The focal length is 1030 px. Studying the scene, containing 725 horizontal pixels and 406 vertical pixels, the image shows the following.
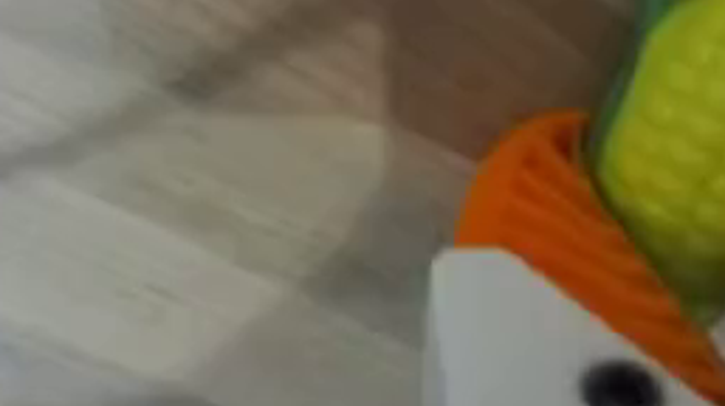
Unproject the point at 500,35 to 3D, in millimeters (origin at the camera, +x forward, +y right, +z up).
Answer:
(179, 24, 30)

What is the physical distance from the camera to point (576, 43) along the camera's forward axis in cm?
18.0

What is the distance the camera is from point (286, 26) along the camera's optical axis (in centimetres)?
17.9

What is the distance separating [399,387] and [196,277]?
0.054 m

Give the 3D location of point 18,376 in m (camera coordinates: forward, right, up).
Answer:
(0.233, -0.076, -0.038)

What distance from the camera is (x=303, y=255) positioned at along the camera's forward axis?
0.691ft

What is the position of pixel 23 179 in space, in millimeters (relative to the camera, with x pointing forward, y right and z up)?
(200, -65, 5)

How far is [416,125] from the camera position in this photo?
0.627 ft

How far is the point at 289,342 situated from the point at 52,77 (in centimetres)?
7.7

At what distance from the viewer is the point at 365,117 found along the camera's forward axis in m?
0.190

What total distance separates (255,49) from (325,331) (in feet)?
0.228

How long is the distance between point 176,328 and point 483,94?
0.086 m

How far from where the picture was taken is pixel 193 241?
0.684 feet

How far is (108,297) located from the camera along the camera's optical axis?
8.59 inches

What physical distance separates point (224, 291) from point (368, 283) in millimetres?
30

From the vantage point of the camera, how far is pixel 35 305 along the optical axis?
0.220 meters

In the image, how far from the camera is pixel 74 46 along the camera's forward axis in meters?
0.182

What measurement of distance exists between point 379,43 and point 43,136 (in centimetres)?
6.6
